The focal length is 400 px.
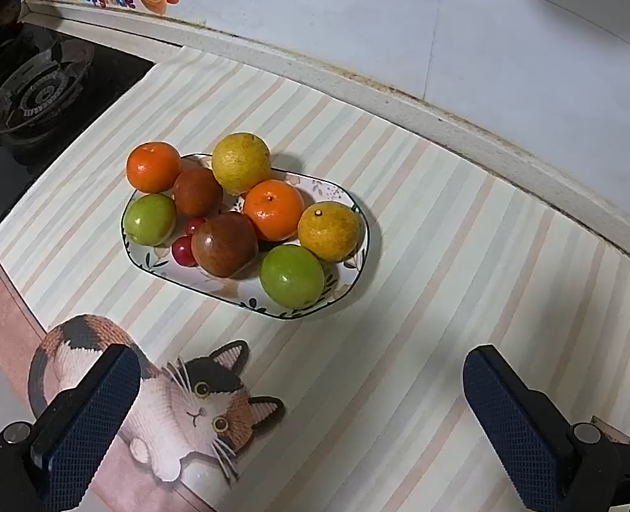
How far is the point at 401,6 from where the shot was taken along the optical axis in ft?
1.13

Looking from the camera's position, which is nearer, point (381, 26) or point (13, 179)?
point (381, 26)

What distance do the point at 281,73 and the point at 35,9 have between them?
0.94 metres

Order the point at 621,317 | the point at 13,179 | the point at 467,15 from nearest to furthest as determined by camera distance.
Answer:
1. the point at 467,15
2. the point at 621,317
3. the point at 13,179

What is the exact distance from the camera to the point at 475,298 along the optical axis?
0.38 m

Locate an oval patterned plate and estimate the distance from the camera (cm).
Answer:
(336, 292), 37.0 cm

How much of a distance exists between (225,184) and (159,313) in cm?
15.3

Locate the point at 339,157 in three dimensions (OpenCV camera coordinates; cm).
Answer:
(3.0, -11.7, 46.7)

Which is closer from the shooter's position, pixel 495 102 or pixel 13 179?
pixel 495 102

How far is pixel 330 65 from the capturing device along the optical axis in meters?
0.48

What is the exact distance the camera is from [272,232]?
0.39 metres

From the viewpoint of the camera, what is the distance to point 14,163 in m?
0.51

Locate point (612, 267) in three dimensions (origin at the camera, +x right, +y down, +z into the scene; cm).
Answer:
(35.7, 1.9, 38.1)

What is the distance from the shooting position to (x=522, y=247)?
0.40 meters

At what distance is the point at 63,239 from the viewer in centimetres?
44.4

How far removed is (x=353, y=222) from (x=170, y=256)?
200 millimetres

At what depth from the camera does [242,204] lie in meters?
0.44

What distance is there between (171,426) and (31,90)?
0.65 meters
